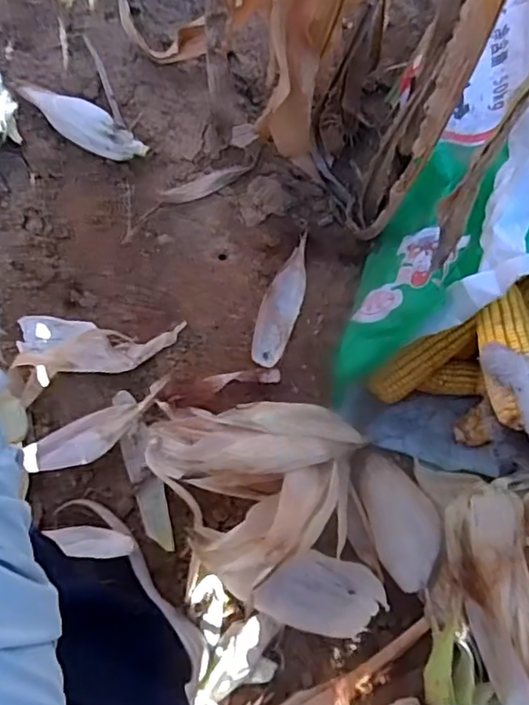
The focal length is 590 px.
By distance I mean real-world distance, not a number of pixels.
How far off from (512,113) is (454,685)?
580 millimetres

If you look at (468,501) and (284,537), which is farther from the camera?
(468,501)

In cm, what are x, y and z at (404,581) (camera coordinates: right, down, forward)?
(16.0, 26.0, 67.3)

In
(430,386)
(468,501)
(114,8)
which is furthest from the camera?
(114,8)

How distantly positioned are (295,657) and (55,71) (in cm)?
86.9

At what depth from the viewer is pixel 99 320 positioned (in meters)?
0.78

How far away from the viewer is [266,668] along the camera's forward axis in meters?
0.69

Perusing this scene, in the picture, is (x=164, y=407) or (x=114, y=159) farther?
(x=114, y=159)

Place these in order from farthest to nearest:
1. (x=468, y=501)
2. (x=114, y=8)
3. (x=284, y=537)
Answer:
(x=114, y=8) > (x=468, y=501) > (x=284, y=537)

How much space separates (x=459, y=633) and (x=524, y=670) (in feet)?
0.24

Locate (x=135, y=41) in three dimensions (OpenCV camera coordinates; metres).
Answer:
(-0.186, -0.452, 0.859)

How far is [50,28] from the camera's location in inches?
36.33

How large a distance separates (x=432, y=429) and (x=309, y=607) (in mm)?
256

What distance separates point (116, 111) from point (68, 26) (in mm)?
169

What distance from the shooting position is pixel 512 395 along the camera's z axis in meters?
0.47

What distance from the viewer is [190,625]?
69.6 centimetres

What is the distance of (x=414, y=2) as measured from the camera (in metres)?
0.92

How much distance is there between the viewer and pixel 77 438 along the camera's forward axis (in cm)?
69.6

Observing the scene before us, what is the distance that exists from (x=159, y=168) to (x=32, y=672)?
0.68 metres

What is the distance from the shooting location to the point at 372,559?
0.69 m

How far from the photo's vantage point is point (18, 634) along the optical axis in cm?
22.9

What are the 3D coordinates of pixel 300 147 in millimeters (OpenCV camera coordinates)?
(46, -258, 741)
